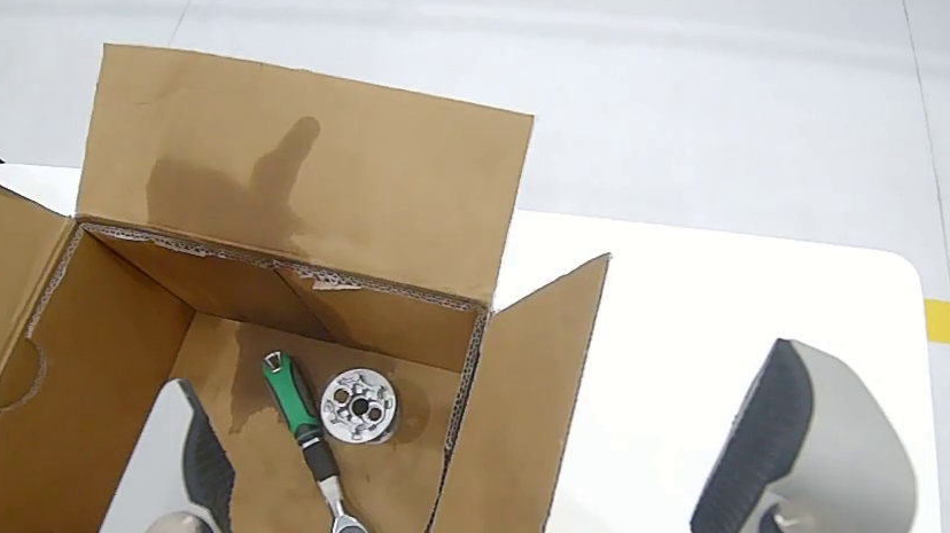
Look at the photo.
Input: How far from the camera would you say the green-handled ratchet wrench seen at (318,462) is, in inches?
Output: 17.6in
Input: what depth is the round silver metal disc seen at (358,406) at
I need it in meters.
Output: 0.429m
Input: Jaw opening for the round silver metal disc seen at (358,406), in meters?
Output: 0.059m
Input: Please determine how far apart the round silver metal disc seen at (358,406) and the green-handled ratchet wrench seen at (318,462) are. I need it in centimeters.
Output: 6.2cm
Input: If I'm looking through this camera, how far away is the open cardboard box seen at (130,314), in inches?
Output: 17.2in
